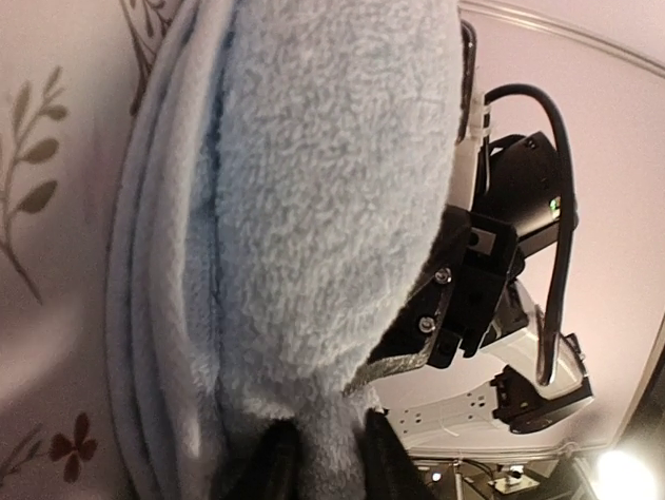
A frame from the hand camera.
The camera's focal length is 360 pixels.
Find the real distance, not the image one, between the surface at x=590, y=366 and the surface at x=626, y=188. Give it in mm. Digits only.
434
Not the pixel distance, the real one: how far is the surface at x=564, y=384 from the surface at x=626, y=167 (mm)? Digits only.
571
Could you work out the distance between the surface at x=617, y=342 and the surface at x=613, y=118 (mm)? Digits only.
525
